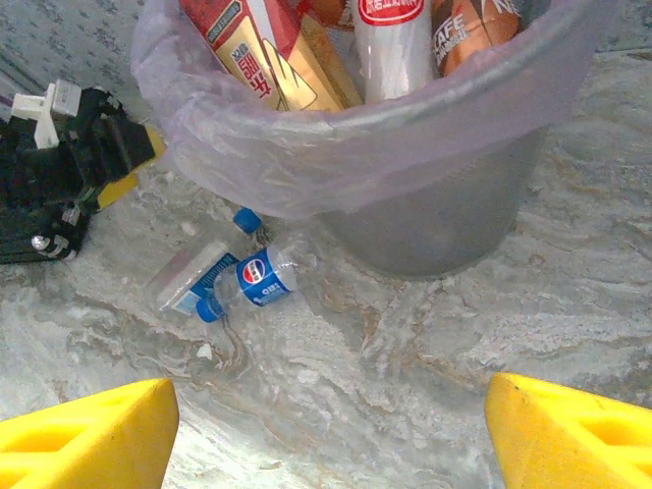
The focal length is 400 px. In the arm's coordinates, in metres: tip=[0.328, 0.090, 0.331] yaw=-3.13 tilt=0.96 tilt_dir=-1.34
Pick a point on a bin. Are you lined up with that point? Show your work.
Bin: pixel (415, 178)
Where the gripper would land if lowered straight down: (437, 437)
Offset right in the picture ≈ 0.023 m (as if seen from straight overhead; perspective puts the point's pixel left of the landing spot)
Offset up in the picture ≈ 0.111 m
Picture right, in the arm's axes = (cos(yaw), sin(yaw)) = (cos(-3.13), sin(-3.13)) = (-1.000, -0.012)
Picture up, in the arm's axes = (-sin(yaw), cos(yaw)) = (0.012, -1.000)
Move = offset right × picture right + offset up × picture up = 0.023 × (-1.000, -0.012) + 0.111 × (0.012, -1.000) = (-0.022, -0.111) m
Target = tip + move = (0.328, 0.090) + (-0.022, -0.111) = (0.306, -0.021) m
Distance to move = √((-0.022)² + (-0.111)²) = 0.113 m
Lined up (within 0.02 m)? 0.113 ≥ 0.02, so no
